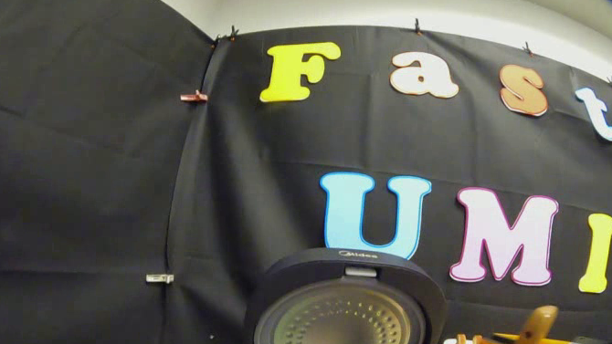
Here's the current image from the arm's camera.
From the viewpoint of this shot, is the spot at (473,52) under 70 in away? Yes
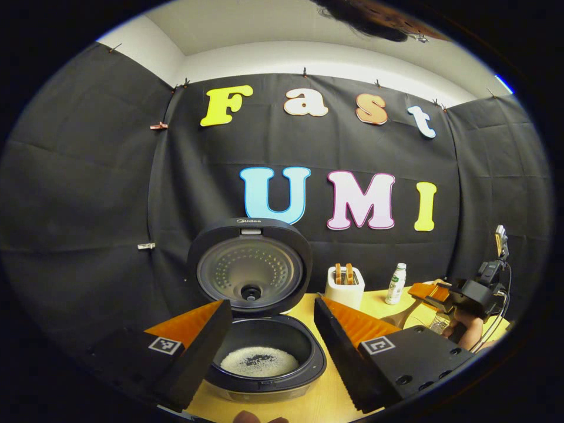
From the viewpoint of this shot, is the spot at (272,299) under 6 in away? No
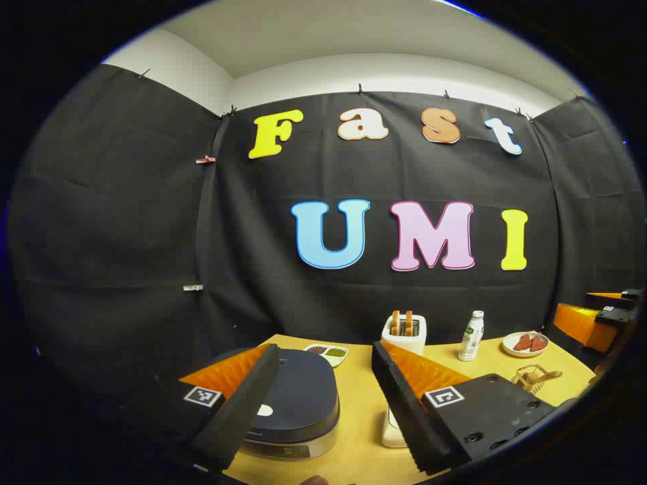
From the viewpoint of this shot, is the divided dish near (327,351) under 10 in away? No
